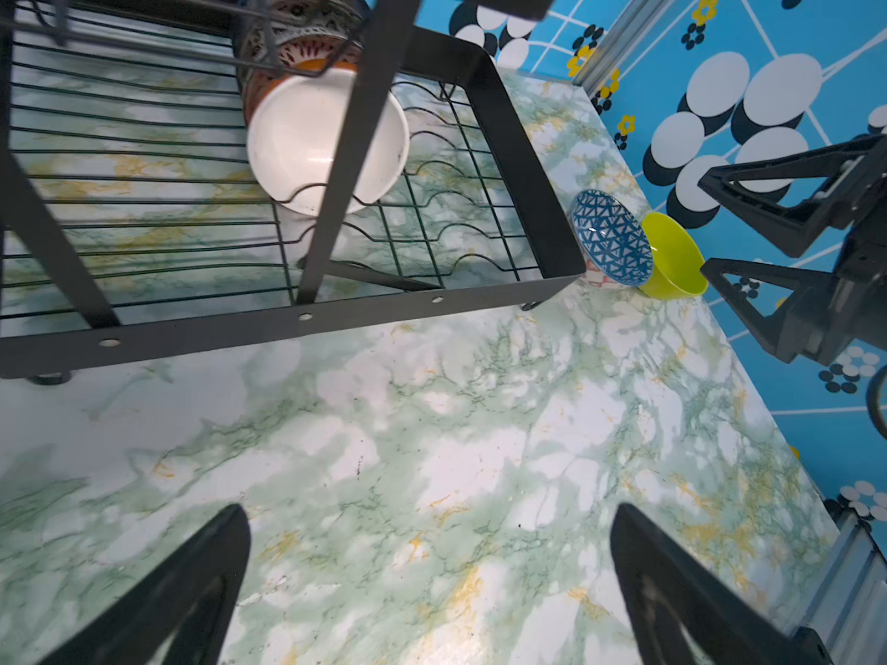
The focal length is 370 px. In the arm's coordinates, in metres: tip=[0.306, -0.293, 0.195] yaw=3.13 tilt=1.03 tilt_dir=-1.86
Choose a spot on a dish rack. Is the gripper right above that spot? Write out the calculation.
Dish rack: at (111, 245)
Going straight down, the gripper lands at: (305, 528)
Gap right in the picture ≈ -0.155 m
Gap up in the picture ≈ 0.159 m
Picture right, in the arm's axes = (cos(yaw), sin(yaw)) = (cos(3.13), sin(3.13)) = (-1.000, 0.012)
Picture up, in the arm's axes = (-sin(yaw), cos(yaw)) = (-0.012, -1.000)
Move = gap right · picture right + gap up · picture up = -0.155 · (-1.000, 0.012) + 0.159 · (-0.012, -1.000) = (0.153, -0.161) m
Goal = tip + move = (0.306, -0.293) + (0.153, -0.161) = (0.459, -0.454) m
Length of the move = √(0.153² + (-0.161)²) = 0.222 m
Lined up (within 0.02 m)? 0.222 ≥ 0.02, so no
